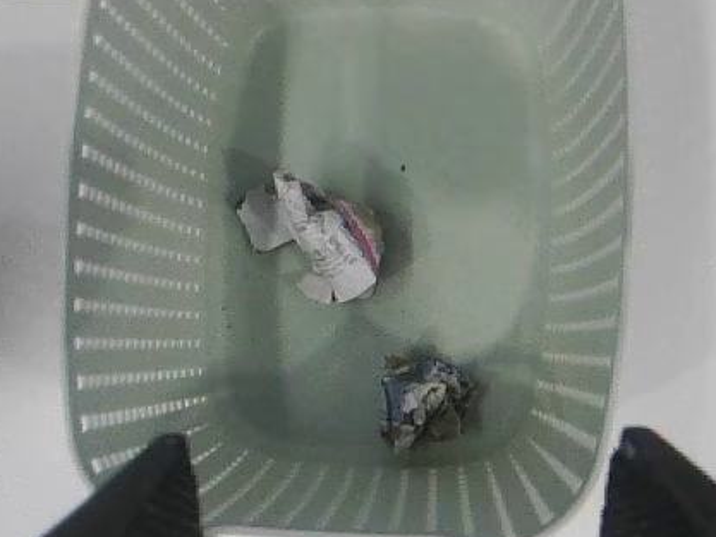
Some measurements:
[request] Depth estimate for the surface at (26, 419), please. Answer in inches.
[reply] I'd say 13.1 inches.
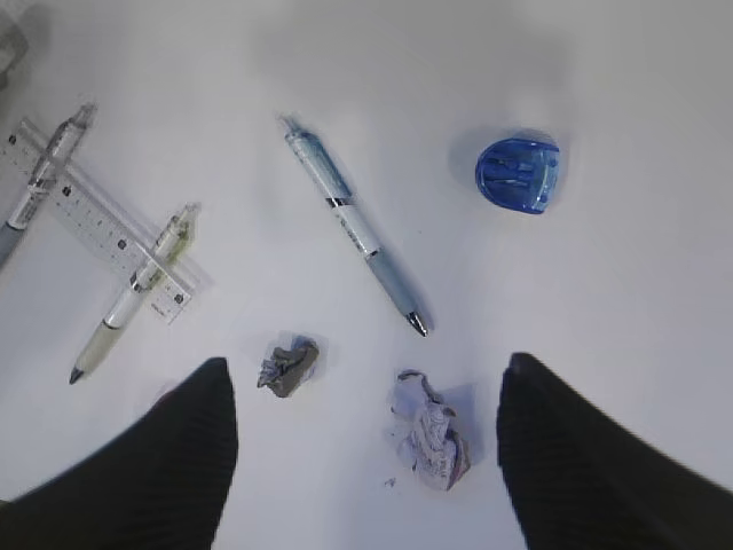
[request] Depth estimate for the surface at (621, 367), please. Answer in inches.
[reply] I'd say 11.8 inches.
